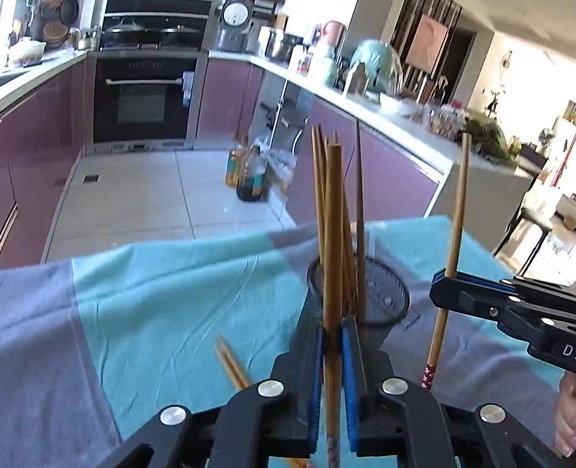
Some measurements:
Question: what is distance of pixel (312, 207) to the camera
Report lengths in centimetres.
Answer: 142.7cm.

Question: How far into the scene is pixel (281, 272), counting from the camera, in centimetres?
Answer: 36.0cm.

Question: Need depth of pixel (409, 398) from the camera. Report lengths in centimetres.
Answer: 6.3cm.

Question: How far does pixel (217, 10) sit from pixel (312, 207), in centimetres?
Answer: 191.1cm.

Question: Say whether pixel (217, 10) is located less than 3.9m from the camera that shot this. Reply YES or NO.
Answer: YES.

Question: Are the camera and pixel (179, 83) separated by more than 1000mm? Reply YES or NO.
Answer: YES.

